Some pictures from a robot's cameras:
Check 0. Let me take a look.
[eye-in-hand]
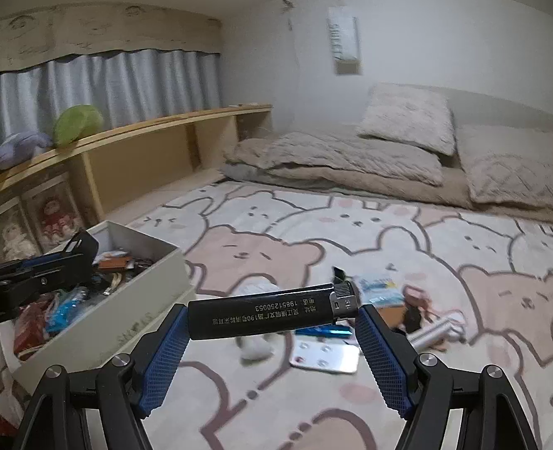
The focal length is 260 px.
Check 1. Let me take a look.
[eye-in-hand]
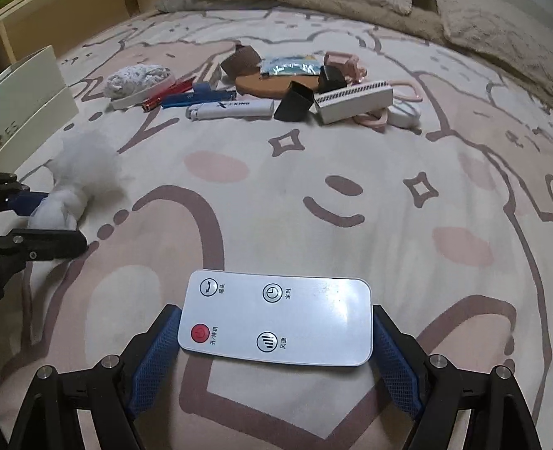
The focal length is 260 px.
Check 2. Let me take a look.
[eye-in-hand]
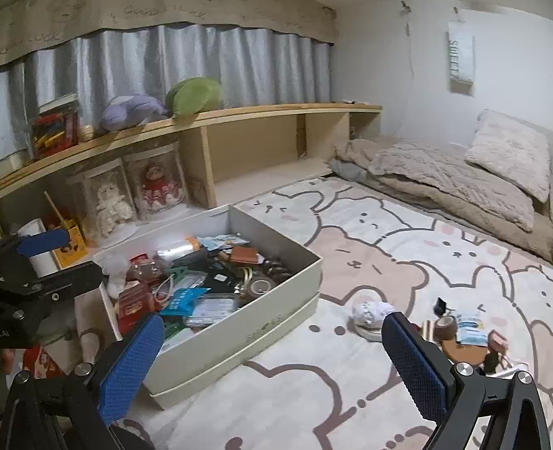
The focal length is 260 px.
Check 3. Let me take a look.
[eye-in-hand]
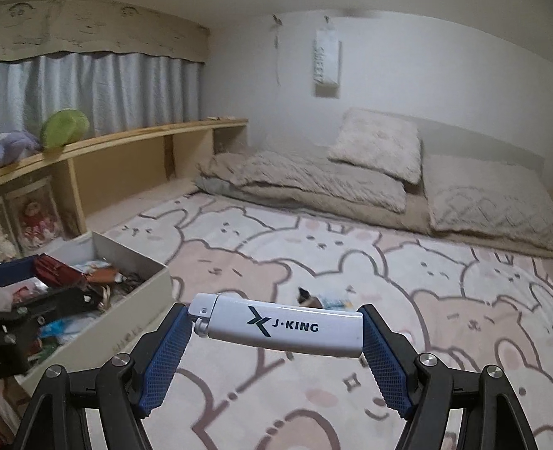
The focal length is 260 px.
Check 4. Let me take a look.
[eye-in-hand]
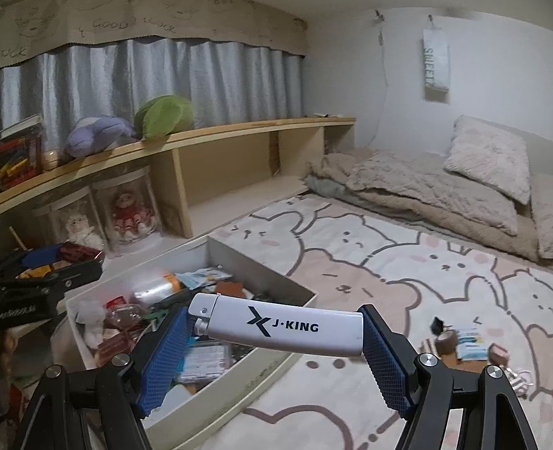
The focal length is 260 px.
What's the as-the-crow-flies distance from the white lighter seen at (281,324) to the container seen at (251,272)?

34.0cm

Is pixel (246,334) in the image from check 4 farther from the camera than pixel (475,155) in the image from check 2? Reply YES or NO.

NO

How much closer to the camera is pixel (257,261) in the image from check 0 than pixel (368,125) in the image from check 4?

70.3cm

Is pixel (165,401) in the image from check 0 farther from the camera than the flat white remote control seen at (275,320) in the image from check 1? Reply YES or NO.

YES

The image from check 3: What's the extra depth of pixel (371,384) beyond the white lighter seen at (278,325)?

20.7cm

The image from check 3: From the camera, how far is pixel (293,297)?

51.8cm

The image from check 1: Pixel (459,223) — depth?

13.7cm

